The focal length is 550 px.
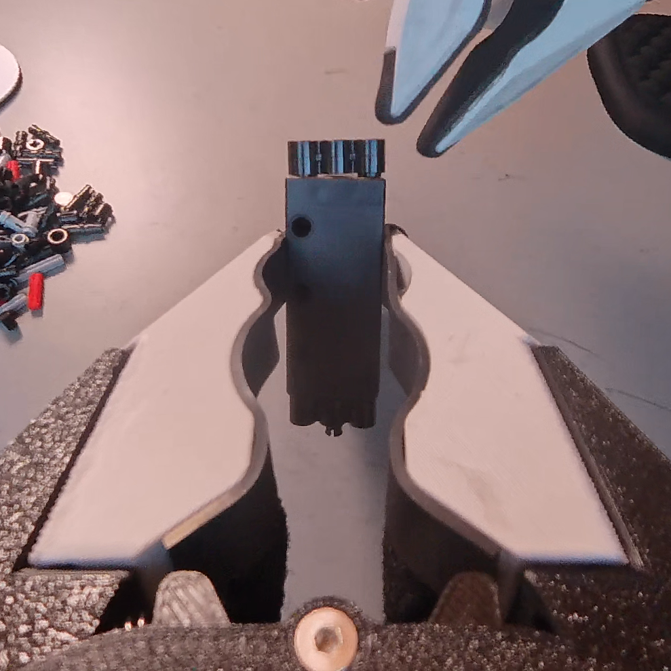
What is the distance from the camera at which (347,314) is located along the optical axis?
0.136 meters

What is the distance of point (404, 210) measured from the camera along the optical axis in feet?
0.891

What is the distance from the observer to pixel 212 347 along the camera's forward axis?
96 mm

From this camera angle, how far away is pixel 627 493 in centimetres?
7.2

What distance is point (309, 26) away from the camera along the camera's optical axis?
32.9 cm

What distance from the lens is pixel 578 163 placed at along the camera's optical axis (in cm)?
30.5

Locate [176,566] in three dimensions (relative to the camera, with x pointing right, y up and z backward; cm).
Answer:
(-1.8, -2.6, -6.6)

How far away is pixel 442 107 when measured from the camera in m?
0.127

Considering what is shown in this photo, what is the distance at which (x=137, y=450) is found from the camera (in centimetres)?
7.8

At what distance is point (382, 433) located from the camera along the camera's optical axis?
219mm

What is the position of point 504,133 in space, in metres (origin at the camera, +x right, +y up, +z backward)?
(0.099, 0.118, -0.307)

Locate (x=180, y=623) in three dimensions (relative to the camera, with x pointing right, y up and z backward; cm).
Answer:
(-1.6, -2.9, -5.9)
